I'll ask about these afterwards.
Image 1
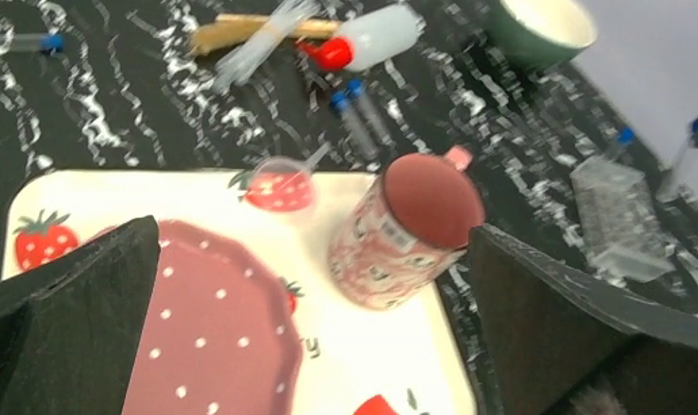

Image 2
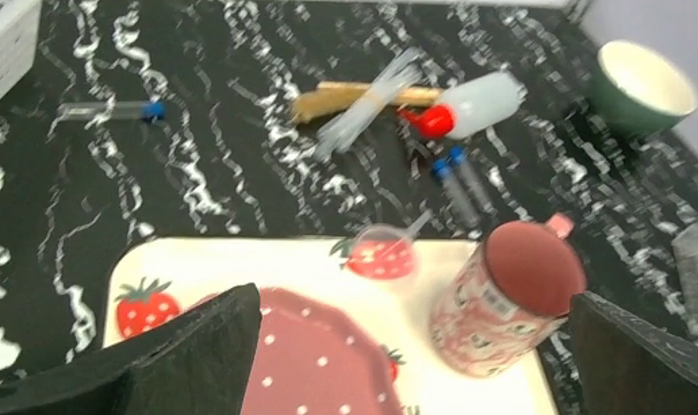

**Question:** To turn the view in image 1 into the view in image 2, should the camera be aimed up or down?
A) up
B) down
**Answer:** A

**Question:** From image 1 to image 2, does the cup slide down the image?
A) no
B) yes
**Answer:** B

